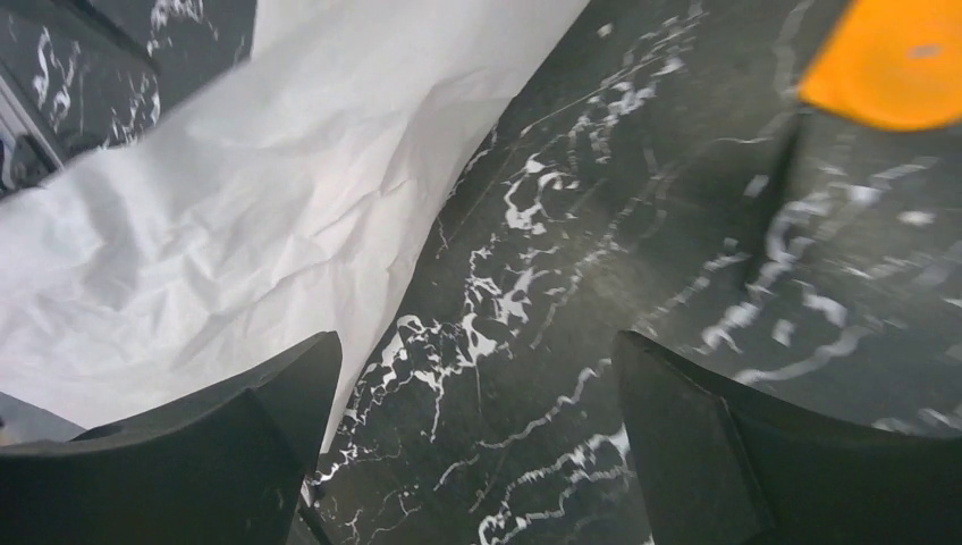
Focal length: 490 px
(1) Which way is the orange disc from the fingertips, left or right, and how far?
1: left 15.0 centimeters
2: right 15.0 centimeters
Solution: 2
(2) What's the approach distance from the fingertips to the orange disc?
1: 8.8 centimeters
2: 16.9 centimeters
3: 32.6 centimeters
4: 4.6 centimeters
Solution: 1
